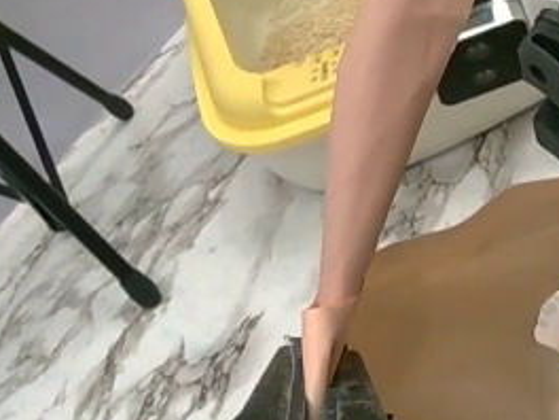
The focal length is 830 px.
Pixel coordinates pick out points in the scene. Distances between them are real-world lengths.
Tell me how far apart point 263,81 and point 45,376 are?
0.255m

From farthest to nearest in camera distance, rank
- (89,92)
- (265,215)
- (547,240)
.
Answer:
(89,92) > (265,215) > (547,240)

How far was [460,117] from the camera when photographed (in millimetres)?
501

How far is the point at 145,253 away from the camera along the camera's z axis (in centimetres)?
61.8

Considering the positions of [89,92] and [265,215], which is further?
[89,92]

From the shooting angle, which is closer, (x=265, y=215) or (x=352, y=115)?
(x=352, y=115)

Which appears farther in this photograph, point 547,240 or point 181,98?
point 181,98

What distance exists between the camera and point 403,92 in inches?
4.80

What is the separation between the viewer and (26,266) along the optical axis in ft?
2.239

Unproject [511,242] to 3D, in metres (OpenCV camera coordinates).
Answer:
(0.051, 0.007, 0.179)

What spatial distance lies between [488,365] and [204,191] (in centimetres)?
47.3

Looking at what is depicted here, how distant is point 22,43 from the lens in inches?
26.01

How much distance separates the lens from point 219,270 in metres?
0.566

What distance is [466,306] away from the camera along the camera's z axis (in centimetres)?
17.1

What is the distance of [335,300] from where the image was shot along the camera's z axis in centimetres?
12.6

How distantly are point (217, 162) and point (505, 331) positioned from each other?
489 millimetres

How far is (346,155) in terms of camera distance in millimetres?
124

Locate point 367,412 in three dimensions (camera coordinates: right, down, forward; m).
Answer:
(0.012, 0.028, 0.111)

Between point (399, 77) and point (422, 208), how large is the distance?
398 millimetres

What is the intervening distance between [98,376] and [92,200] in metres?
0.190

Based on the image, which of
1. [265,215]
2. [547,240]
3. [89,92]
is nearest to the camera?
[547,240]

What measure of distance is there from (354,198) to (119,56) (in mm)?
711

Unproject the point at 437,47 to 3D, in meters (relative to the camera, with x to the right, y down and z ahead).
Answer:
(0.024, -0.024, 0.123)
